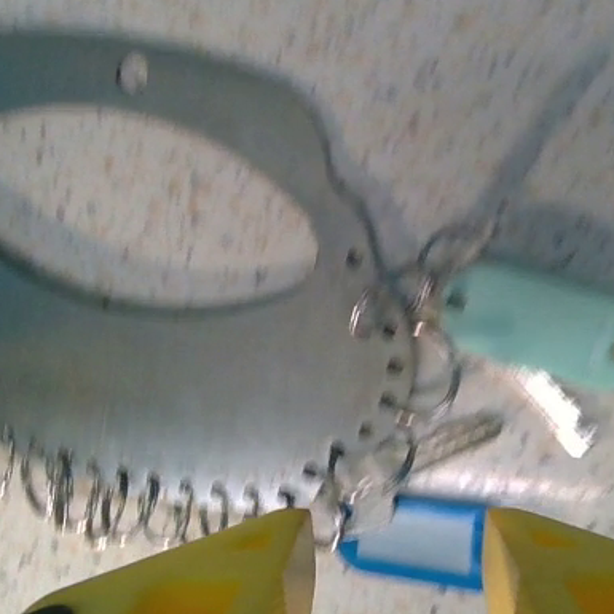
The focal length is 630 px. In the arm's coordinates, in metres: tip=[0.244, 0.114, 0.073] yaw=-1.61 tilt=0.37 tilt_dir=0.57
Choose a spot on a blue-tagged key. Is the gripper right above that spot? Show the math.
Blue-tagged key: at (425, 544)
Where the gripper would land: (453, 407)
Gap right in the image ~ -0.008 m
Gap up in the image ~ -0.037 m
Image right, in the arm's axes = (cos(yaw), sin(yaw)) = (cos(-1.61), sin(-1.61)) = (-0.039, -0.999)
Image up, in the arm's axes = (-sin(yaw), cos(yaw)) = (0.999, -0.039)
Move = gap right * image right + gap up * image up = -0.008 * (-0.039, -0.999) + (-0.037) * (0.999, -0.039) = (-0.037, 0.009) m
New position = tip + move = (0.244, 0.114) + (-0.037, 0.009) = (0.207, 0.123) m
Distance to move = sqrt((-0.037)**2 + 0.009**2) = 0.038 m
Lined up (within 0.02 m)? 0.038 >= 0.02, so no
